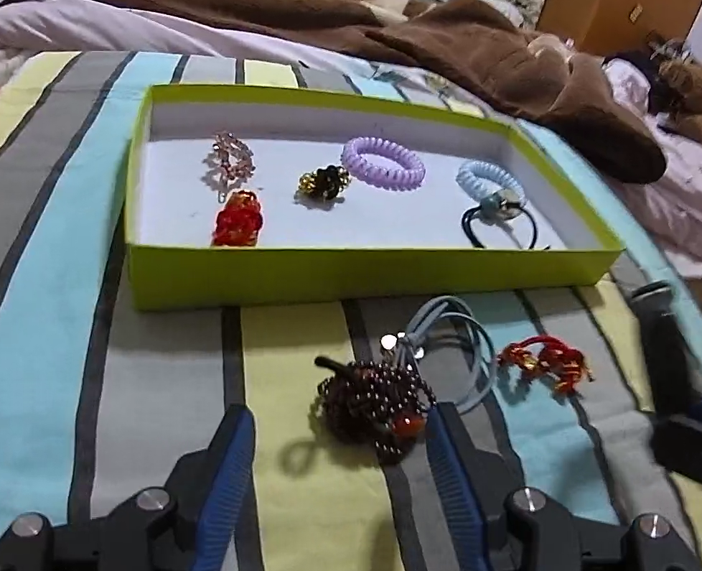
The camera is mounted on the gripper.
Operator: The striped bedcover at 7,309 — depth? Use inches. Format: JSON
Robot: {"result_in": 5.4}
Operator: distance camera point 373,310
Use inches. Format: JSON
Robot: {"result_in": 7.6}
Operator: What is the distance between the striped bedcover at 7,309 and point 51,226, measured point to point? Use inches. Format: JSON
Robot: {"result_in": 2.1}
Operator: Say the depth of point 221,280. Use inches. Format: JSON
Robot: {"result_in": 6.2}
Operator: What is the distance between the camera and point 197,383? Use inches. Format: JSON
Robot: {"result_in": 5.7}
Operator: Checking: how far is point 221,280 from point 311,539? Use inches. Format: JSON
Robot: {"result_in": 3.8}
